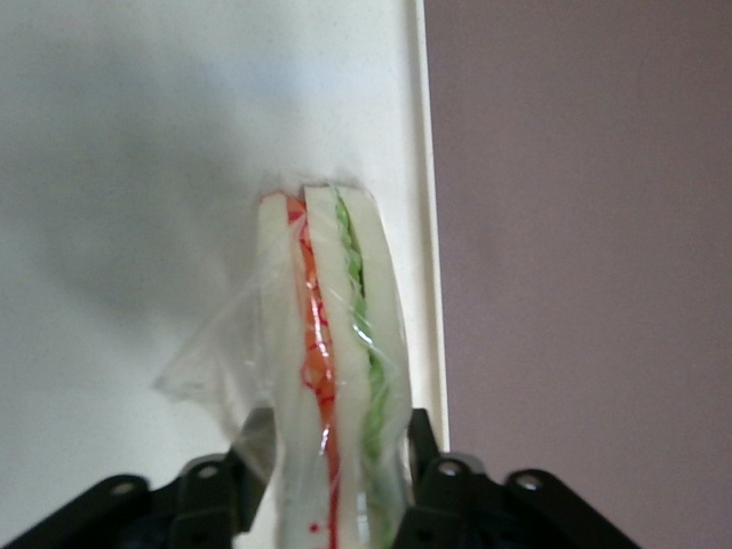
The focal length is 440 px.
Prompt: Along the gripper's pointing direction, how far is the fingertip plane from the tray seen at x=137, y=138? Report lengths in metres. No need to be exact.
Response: It's 0.03 metres.

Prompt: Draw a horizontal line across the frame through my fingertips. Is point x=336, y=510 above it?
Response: No.

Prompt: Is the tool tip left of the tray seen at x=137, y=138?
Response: no

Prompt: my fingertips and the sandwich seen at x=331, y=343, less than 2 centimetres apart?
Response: no

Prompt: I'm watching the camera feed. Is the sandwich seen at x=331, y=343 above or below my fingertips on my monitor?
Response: The sandwich seen at x=331, y=343 appears above the fingertips in the image.

